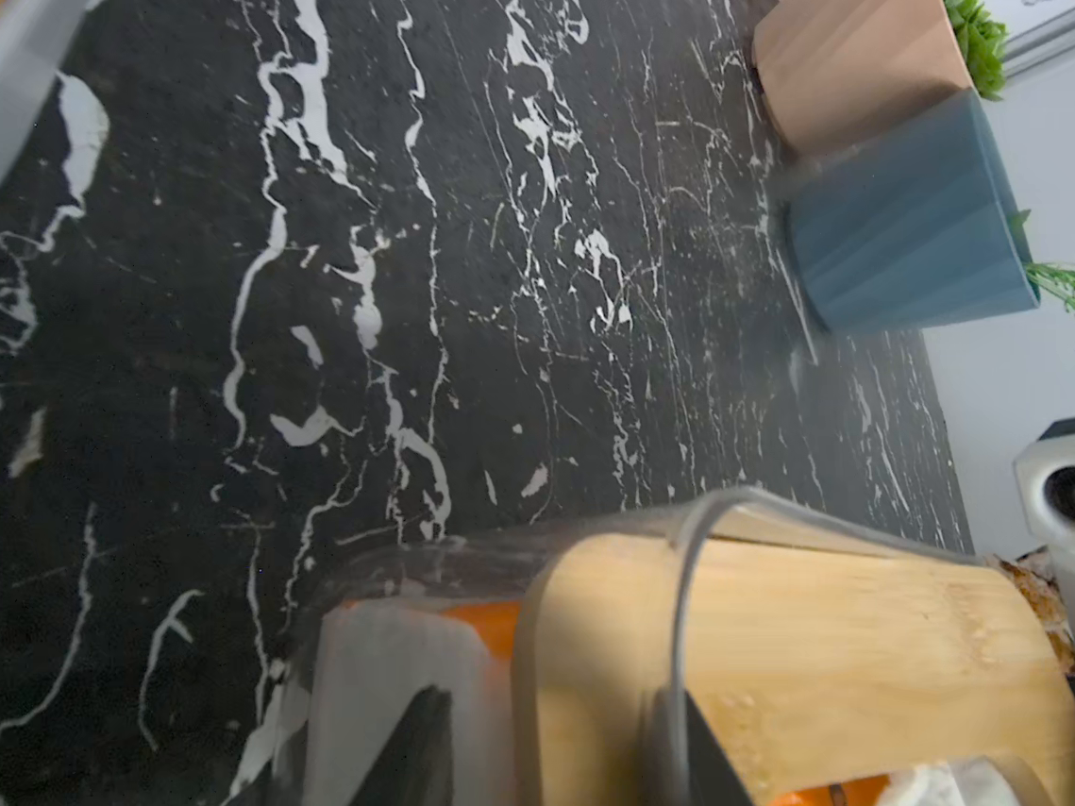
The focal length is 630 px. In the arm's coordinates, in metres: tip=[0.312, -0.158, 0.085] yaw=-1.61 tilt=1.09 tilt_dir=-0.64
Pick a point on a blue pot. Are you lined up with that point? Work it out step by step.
Blue pot: pixel (907, 242)
Going straight down, the gripper lands at: (558, 723)
Error right in the picture ≈ 0.311 m
Error up in the picture ≈ 0.210 m
Picture right, in the arm's axes = (cos(yaw), sin(yaw)) = (cos(-1.61), sin(-1.61)) = (-0.039, -0.999)
Picture up, in the arm's axes = (-sin(yaw), cos(yaw)) = (0.999, -0.039)
Move = error right * picture right + error up * picture up = 0.311 * (-0.039, -0.999) + 0.210 * (0.999, -0.039) = (0.198, -0.319) m
New position = tip + move = (0.312, -0.158) + (0.198, -0.319) = (0.510, -0.477) m
Length of the move = sqrt(0.198^2 + (-0.319)^2) = 0.375 m
Lined up (within 0.02 m)? 0.375 >= 0.02, so no
